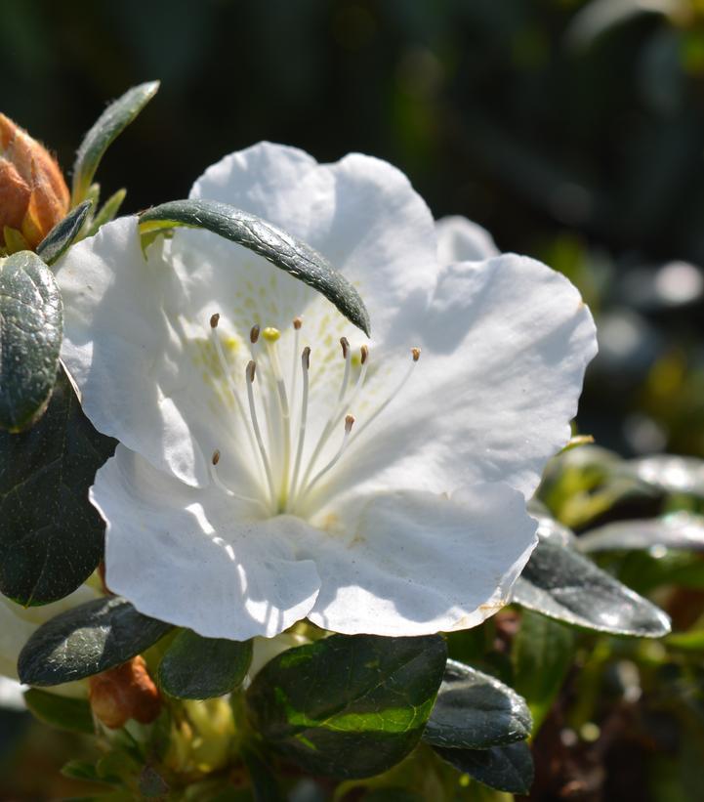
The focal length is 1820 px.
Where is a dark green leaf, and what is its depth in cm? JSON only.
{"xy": [263, 247], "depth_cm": 20.1}
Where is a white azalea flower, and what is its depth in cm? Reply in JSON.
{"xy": [318, 409], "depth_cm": 23.9}
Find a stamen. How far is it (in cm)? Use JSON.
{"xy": [303, 418], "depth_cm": 23.0}
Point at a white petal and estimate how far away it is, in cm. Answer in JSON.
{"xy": [482, 384], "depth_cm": 22.7}
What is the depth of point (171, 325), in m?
0.220
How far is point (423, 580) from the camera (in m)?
0.212
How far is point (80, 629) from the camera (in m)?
0.210
